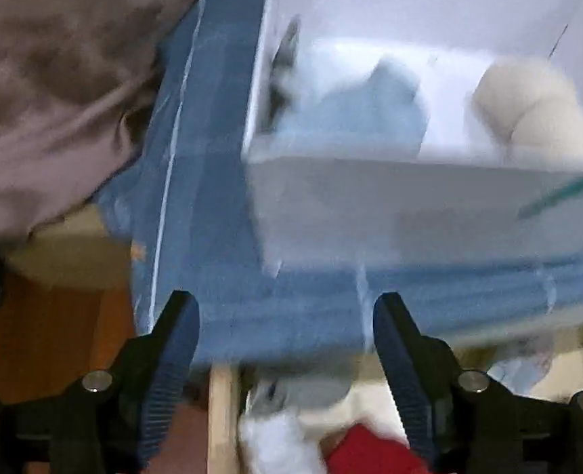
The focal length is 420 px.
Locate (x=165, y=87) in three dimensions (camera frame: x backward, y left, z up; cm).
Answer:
(-38.9, 12.8, 14.9)

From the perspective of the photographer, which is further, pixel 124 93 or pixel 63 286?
pixel 63 286

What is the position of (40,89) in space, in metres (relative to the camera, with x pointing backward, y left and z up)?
(-0.494, 0.362, 0.201)

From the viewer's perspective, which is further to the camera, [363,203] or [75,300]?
[75,300]

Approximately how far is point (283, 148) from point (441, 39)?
276 mm

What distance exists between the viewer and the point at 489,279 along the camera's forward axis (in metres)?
0.243

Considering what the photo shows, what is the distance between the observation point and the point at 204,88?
32.3 cm

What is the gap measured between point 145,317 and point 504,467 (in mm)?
225

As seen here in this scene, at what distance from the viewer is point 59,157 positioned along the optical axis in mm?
524

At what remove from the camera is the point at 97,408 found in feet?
0.226

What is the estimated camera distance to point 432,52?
34.5cm

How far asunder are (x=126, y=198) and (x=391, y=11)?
1.269ft

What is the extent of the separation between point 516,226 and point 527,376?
0.200 m

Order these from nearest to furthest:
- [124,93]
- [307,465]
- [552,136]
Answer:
[552,136] < [307,465] < [124,93]

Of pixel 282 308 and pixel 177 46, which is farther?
pixel 177 46

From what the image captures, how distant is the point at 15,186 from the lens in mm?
505

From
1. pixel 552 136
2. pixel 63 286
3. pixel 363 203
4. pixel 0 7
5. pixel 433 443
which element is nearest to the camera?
pixel 433 443

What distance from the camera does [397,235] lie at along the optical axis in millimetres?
215

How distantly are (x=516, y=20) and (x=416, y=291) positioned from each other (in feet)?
0.907

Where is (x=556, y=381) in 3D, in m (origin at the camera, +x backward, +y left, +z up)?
(-0.342, -0.266, -0.154)

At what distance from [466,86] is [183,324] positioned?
0.329 meters

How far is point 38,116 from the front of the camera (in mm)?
526

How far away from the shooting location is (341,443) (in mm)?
303
